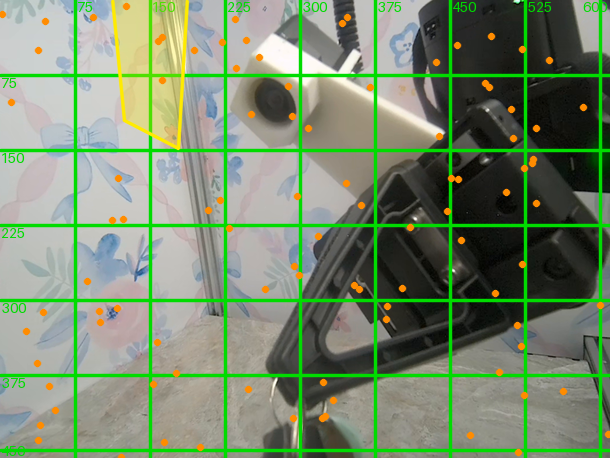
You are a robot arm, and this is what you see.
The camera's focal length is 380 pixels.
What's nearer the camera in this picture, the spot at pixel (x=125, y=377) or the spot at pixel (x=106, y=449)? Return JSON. {"value": "spot at pixel (x=106, y=449)"}
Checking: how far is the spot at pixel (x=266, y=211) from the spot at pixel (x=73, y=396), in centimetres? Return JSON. {"value_cm": 45.7}
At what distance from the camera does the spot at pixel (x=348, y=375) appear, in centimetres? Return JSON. {"value_cm": 11.4}
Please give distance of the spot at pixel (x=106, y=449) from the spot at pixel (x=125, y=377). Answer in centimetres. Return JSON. {"value_cm": 17.0}
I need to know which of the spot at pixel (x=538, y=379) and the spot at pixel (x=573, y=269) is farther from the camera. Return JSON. {"value": "spot at pixel (x=538, y=379)"}
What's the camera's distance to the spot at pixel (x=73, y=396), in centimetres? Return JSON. {"value_cm": 60.9}
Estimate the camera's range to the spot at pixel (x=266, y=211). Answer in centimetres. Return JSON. {"value_cm": 82.0}
